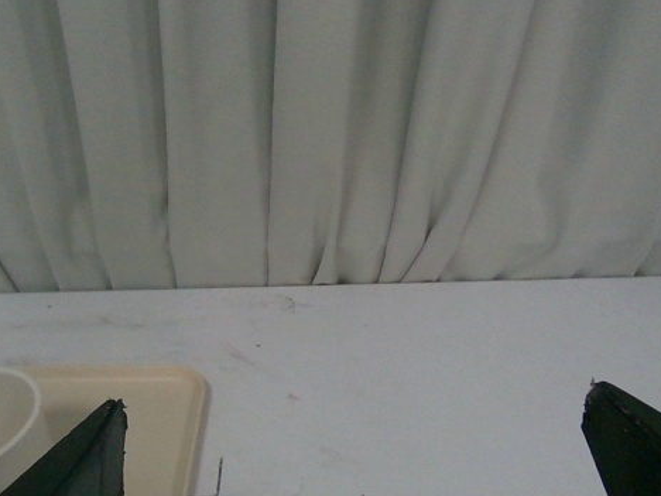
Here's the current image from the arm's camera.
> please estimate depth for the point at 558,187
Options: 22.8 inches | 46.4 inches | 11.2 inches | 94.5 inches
22.8 inches
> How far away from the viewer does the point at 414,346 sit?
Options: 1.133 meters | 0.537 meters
0.537 meters
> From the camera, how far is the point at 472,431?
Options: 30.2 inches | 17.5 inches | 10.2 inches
17.5 inches
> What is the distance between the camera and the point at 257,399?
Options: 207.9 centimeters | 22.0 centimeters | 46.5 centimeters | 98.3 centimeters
46.5 centimeters
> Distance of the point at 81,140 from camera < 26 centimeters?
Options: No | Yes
No
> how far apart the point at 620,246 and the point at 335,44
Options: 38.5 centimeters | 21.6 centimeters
38.5 centimeters
